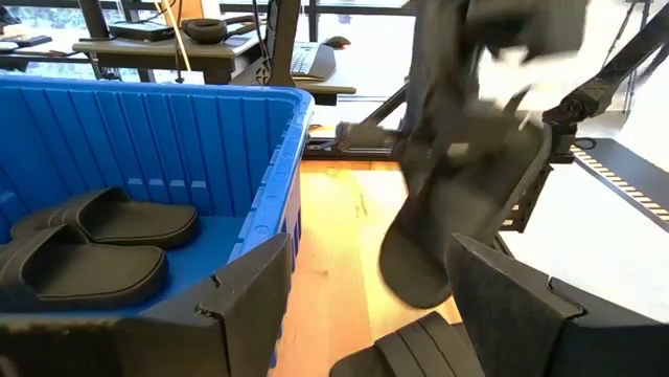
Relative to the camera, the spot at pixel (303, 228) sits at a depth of 53 centimetres.
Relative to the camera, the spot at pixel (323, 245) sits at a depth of 50 centimetres.
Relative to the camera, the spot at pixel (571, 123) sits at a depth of 68 centimetres.
